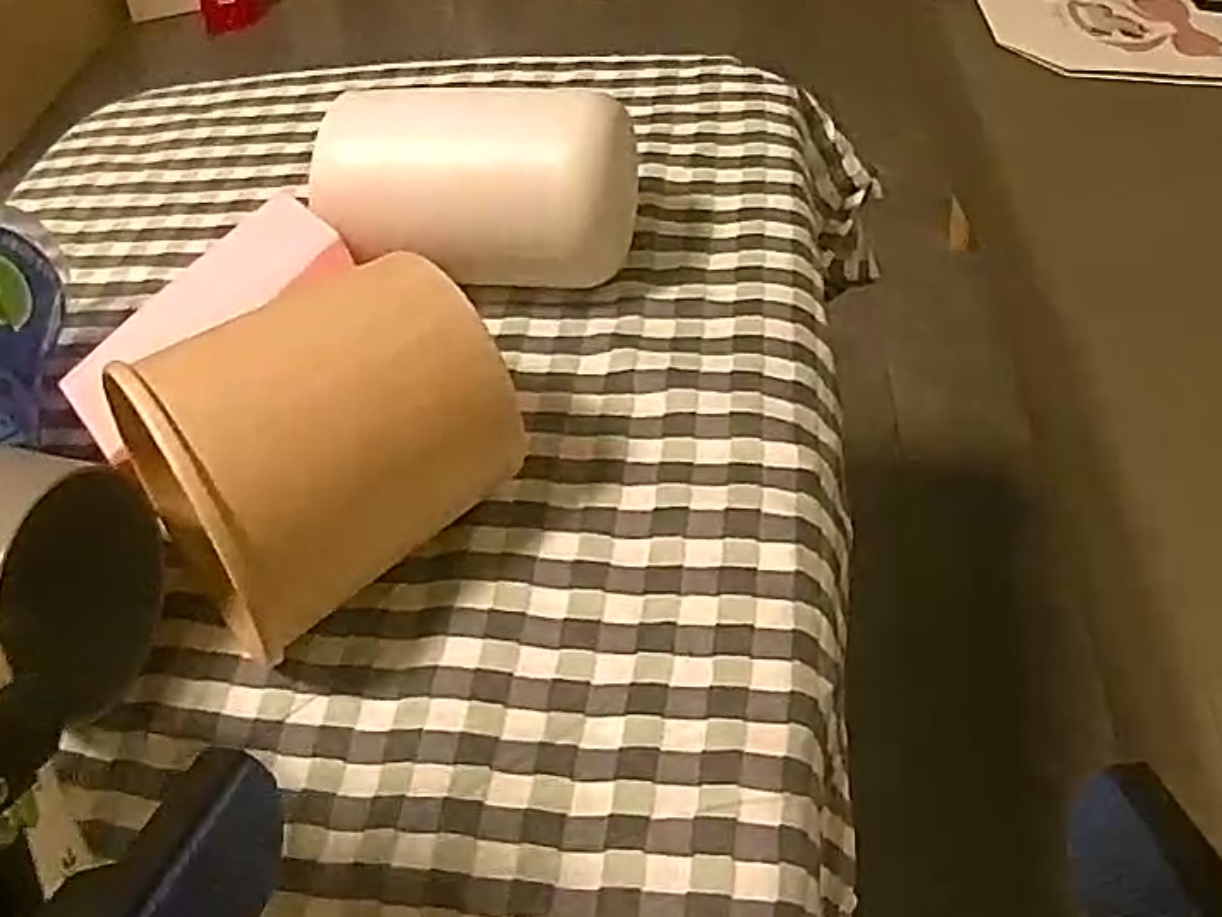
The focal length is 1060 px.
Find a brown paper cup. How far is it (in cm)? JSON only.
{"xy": [313, 437], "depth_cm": 23.4}
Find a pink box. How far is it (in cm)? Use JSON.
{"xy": [273, 242], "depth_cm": 30.5}
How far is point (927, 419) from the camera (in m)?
1.05
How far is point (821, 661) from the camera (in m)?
0.27
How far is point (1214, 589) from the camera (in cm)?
52.4
